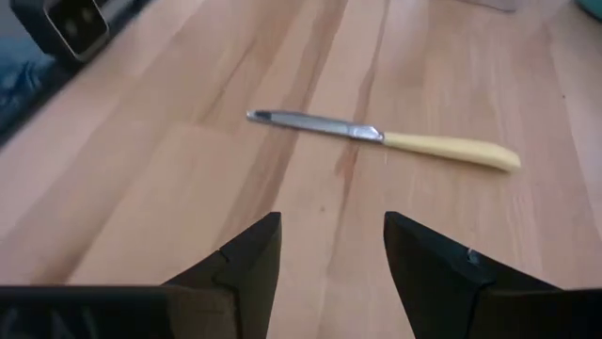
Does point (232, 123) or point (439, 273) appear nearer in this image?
point (439, 273)

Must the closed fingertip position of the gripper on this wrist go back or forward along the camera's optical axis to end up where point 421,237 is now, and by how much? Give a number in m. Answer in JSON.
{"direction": "back", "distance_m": 0.027}

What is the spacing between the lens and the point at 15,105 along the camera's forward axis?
216mm

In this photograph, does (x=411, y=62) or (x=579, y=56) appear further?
(x=579, y=56)

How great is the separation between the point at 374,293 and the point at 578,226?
0.17 meters

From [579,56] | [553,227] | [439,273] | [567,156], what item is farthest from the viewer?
[579,56]

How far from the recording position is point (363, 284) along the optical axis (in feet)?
0.59

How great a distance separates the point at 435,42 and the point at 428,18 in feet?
0.14

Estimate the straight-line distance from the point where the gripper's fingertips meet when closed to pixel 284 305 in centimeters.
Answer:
8.6

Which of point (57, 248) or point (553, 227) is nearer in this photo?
point (57, 248)

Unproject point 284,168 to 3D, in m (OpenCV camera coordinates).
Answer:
(-0.012, -0.002, 0.216)

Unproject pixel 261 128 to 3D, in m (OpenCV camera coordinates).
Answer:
(-0.031, -0.032, 0.232)

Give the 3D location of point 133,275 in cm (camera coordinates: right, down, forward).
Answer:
(-9.4, 5.8, 16.9)

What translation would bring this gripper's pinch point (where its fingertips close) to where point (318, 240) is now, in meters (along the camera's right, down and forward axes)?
(0.000, 0.025, 0.083)

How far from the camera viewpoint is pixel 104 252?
0.17 metres

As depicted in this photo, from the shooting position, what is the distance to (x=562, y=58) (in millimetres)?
328

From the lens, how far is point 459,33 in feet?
1.08

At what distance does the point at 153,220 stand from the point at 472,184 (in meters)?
0.23

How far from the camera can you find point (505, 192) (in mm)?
228

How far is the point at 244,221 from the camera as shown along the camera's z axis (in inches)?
7.58

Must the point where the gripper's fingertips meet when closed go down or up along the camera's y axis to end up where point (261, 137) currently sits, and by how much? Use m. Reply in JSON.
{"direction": "up", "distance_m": 0.043}

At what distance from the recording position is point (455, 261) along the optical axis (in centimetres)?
6.8

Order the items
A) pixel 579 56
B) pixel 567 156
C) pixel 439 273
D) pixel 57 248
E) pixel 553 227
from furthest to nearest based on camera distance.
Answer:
pixel 579 56 > pixel 567 156 > pixel 553 227 > pixel 57 248 > pixel 439 273

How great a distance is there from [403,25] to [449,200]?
0.670ft

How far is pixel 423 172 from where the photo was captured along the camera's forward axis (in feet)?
0.75

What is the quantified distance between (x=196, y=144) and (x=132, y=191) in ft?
0.17

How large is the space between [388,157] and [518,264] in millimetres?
111
